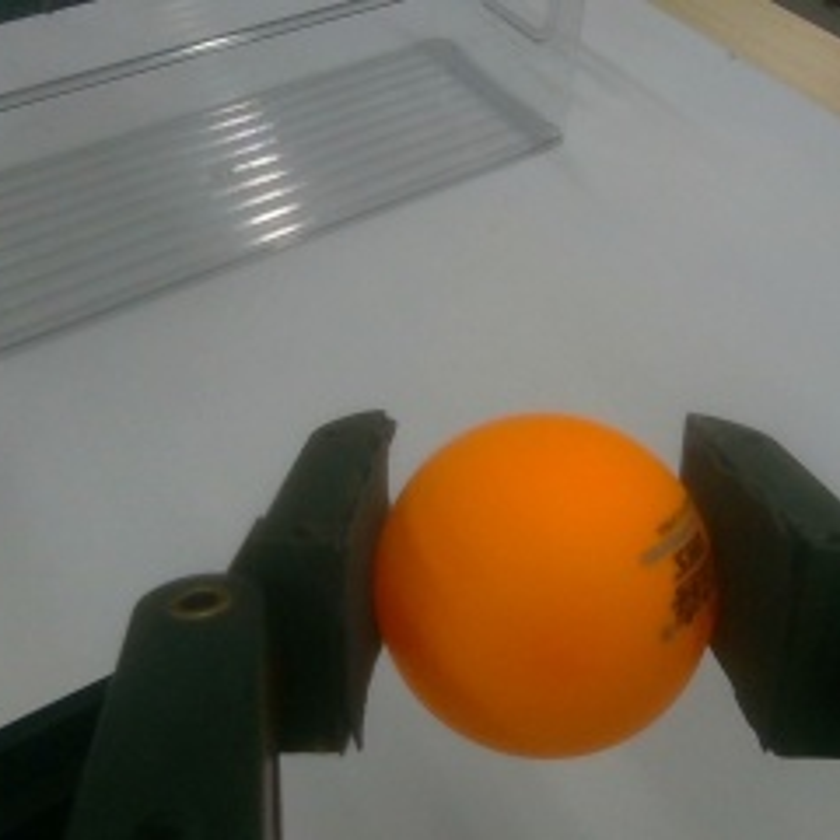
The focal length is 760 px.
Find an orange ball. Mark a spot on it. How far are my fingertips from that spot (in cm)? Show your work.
Where the fingertips would meet: at (524, 464), depth ≈ 11.2 cm
Orange ball: at (544, 558), depth ≈ 7.6 cm
Ahead = object depth - fingertip depth = 7.6 - 11.2 = -3.6 cm
Right of the fingertips ≈ -0.1 cm
Down from the fingertips ≈ 0.7 cm
Distance = √(ahead² + right² + down²) = √((-3.6)² + (-0.1)² + 0.7²) = 3.7 cm
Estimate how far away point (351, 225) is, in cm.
26.6
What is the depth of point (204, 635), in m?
0.063
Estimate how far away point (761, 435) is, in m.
0.091
